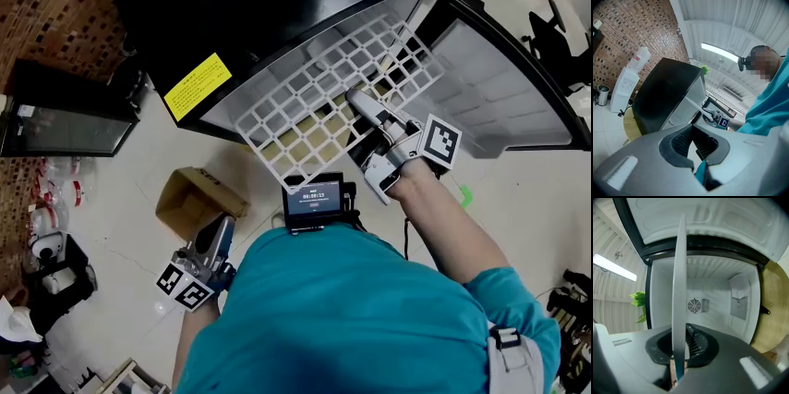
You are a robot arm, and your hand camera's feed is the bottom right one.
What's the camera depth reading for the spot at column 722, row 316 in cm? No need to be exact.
24
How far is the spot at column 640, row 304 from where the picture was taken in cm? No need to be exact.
24
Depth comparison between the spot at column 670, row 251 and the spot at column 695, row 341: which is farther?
spot at column 670, row 251
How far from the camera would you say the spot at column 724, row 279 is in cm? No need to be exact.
24
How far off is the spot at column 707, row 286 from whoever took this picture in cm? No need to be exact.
23
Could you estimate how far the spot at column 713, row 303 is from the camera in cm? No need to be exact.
24
